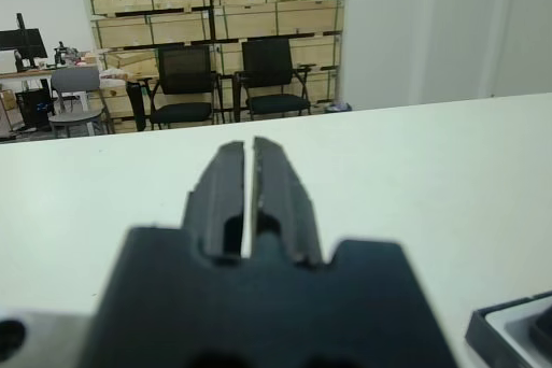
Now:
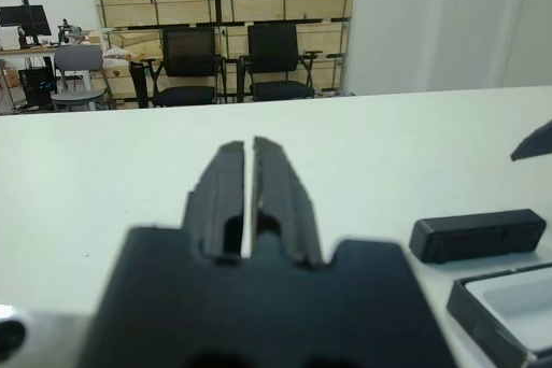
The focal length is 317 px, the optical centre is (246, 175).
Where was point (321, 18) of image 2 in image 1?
[313, 32]
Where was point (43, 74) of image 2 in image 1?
[40, 96]
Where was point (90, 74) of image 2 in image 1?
[87, 95]
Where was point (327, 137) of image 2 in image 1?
[328, 155]
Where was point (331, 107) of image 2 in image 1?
[328, 121]
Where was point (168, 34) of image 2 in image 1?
[163, 53]
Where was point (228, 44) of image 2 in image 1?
[223, 61]
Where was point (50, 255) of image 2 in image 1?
[52, 295]
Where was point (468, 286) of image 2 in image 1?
[488, 318]
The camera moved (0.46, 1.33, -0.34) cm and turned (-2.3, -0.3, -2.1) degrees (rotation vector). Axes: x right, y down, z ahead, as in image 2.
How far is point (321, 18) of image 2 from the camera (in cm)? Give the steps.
Match in image 1: (313, 32)
Lens distortion: small
With the camera's turn undone = (313, 32) rotated by (2.3, 0.3, 2.1) degrees = (322, 19)
Shift in x = 322 - 321 = 1 px, too small to triangulate
Estimated depth ~ 271.0 cm
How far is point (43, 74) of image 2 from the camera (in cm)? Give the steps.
Match in image 1: (40, 96)
Lens distortion: small
With the camera's turn undone = (40, 96) rotated by (2.3, 0.3, 2.1) degrees = (43, 75)
Shift in y = 75 - 74 = 1 px, too small to triangulate
Estimated depth ~ 300.3 cm
